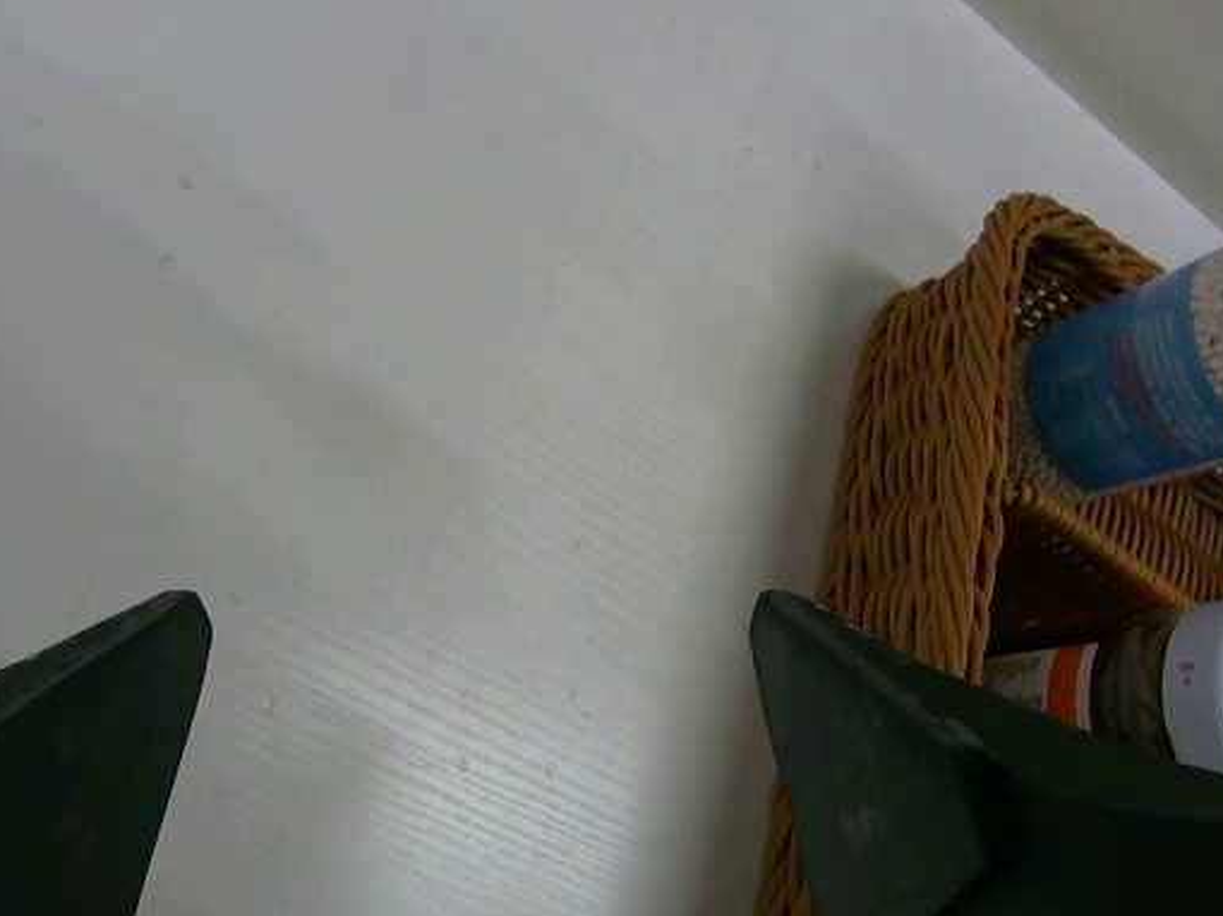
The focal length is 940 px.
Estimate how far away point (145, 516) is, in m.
0.211
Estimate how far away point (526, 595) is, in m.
0.248
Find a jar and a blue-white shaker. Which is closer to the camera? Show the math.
Jar: pixel (1219, 689), depth ~ 19.7 cm
Blue-white shaker: pixel (1171, 380), depth ~ 25.6 cm
Depths: 19.7 < 25.6
Closer to the camera: jar
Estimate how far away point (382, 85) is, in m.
0.279
